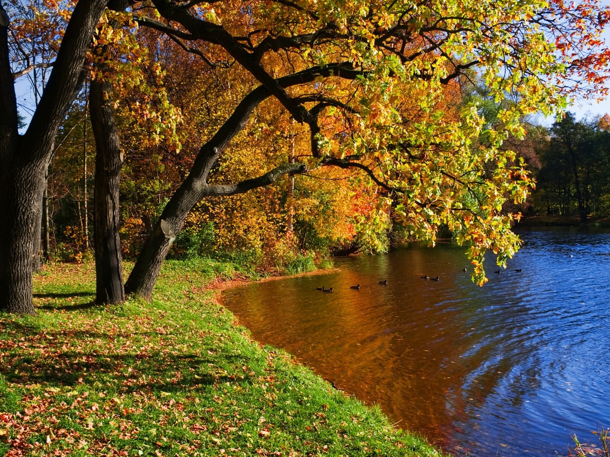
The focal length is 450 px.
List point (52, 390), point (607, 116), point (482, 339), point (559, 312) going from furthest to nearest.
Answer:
1. point (607, 116)
2. point (559, 312)
3. point (482, 339)
4. point (52, 390)

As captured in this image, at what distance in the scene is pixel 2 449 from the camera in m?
3.91

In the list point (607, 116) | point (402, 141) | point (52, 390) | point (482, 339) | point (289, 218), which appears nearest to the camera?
point (52, 390)

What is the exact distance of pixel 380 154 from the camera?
6813 mm

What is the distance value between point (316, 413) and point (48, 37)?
1035cm

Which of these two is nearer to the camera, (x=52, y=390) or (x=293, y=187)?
(x=52, y=390)

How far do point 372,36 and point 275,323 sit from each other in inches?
324

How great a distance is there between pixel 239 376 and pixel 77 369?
2214 millimetres

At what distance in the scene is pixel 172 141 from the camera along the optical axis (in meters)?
9.38

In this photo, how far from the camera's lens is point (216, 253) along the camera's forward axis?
21110 mm

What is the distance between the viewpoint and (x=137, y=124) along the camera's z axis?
704 inches

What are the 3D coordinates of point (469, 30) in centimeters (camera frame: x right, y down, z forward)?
(237, -285, 633)

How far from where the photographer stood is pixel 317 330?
11.9 meters

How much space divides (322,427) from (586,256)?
2564 cm

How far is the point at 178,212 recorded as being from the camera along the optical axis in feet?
34.1

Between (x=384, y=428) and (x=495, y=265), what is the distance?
68.0 ft

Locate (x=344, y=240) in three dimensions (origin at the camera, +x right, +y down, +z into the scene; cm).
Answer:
(247, 73, 2813)

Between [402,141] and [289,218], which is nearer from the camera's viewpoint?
[402,141]

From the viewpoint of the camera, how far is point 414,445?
566 centimetres

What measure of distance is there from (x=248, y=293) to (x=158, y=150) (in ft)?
27.8

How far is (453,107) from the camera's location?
3053 centimetres

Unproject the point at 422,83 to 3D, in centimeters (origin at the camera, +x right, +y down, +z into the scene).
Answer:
(178, -219, 670)

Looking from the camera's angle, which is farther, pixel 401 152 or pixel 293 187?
pixel 293 187
